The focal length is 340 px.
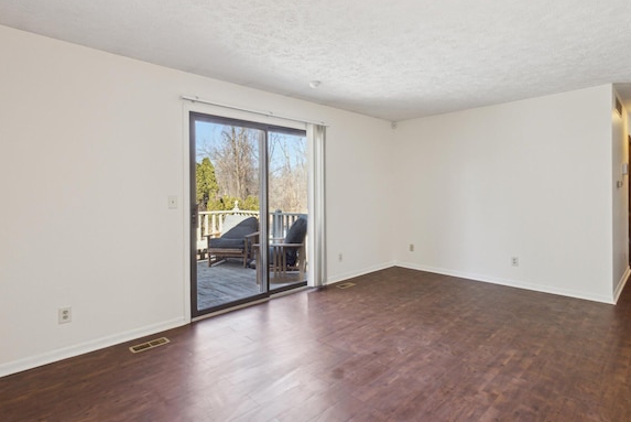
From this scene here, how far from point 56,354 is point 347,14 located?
128 inches

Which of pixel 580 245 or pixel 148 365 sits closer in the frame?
pixel 148 365

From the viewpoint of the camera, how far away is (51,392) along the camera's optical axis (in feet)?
7.31

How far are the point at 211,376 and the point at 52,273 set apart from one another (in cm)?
146

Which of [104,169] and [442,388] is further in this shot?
[104,169]

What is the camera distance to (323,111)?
15.2ft

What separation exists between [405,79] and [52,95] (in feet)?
10.3

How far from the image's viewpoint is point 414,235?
5.60 m

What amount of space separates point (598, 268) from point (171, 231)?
15.2 ft

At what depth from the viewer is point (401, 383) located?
2.28 metres

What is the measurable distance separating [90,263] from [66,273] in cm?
17

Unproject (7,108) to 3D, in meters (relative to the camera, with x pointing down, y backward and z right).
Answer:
(-0.73, -2.42, -2.18)

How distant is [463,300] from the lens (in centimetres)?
399

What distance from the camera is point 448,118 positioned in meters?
5.12

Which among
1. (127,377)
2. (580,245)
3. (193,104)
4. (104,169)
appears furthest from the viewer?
(580,245)

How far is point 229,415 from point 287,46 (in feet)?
8.56

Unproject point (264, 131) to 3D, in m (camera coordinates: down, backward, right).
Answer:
(-0.95, -4.09, -0.61)

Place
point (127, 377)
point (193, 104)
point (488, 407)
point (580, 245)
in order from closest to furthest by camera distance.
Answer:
point (488, 407) < point (127, 377) < point (193, 104) < point (580, 245)

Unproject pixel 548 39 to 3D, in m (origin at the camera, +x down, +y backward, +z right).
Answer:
(-1.32, -2.58, 1.79)

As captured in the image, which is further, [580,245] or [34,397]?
[580,245]

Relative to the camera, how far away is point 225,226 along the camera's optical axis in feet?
13.6

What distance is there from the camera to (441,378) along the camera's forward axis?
234 centimetres

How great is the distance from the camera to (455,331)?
3121 millimetres
